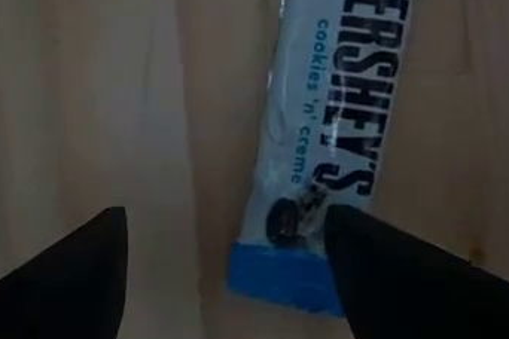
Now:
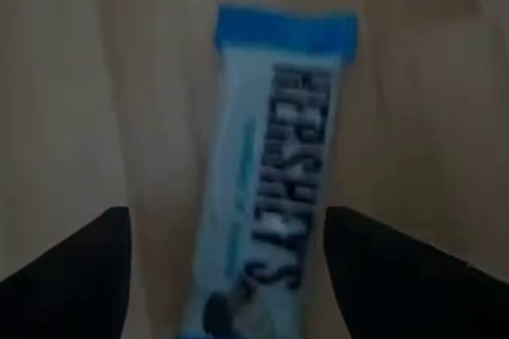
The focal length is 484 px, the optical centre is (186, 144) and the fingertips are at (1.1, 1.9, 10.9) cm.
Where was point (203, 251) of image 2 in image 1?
[268, 156]
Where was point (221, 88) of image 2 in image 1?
out of view
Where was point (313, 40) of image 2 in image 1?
out of view
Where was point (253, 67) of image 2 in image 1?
out of view
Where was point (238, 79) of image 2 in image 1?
out of view
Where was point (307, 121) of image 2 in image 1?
[385, 22]
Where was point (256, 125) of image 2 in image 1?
[330, 25]
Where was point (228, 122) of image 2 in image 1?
[299, 20]
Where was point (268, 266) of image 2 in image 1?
[339, 171]
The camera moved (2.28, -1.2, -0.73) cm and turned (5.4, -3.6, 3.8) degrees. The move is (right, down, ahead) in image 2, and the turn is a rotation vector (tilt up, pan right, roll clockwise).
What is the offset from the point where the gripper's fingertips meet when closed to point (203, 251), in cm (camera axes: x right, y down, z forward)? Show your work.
In image 1: (268, 156)
Lens distortion: small
Without the rotation = (268, 156) rotated by (-5.4, 3.6, -3.8) degrees = (302, 196)
Shift in x = 302 - 203 = 99 px
Pixels from centre = 302 - 186 = 116 px
Depth = (focal length * move right - pixels from centre * move ahead) / shift = (484 * 2.28 - 116 * (-0.73)) / 99 = (1103.52 - (-84.68)) / 99 = 1188.2 / 99 = 12.0 cm
Right of the camera = (x - centre x) * depth / focal length = (203 - 186) * 12.0 / 484 = 0.4 cm
Down from the camera = (y - centre y) * depth / focal length = (251 - 144) * 12.0 / 484 = 2.7 cm
Offset = (right, down, depth) - fingertips = (0.4, 2.7, 12.0) - (1.1, 1.9, 10.9) = (-0.7, 0.8, 1.1) cm
Between the fingers? maybe
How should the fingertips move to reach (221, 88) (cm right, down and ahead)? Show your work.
In image 1: out of view, so can't triangulate
Depth ≈ 12.0 cm
Right of the camera = (x - centre x) * depth / focal length = (221 - 186) * 12.0 / 484 = 0.9 cm
Down from the camera = (y - centre y) * depth / focal length = (88 - 144) * 12.0 / 484 = -1.4 cm
Offset = (right, down, depth) - fingertips = (0.9, -1.4, 12.0) - (1.1, 1.9, 10.9) = (-0.2, -3.3, 1.1) cm
Between the fingers? no
